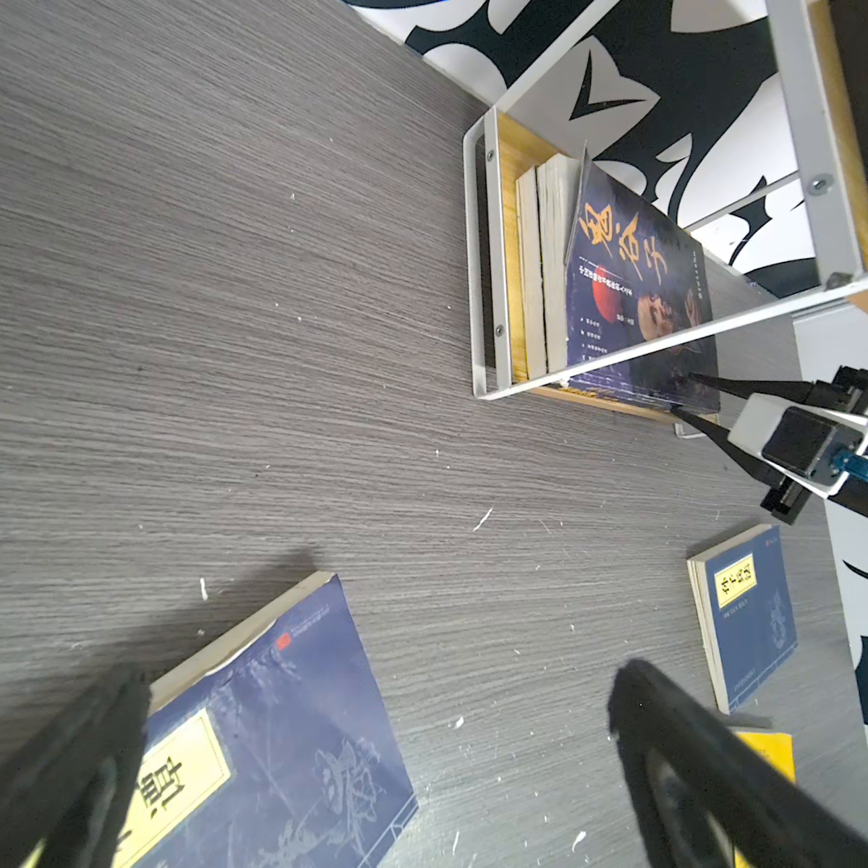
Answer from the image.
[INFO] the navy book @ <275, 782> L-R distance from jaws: Left 1.8 in.
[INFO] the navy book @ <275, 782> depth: 8.7 in.
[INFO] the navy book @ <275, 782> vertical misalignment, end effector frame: Down 6.0 in.
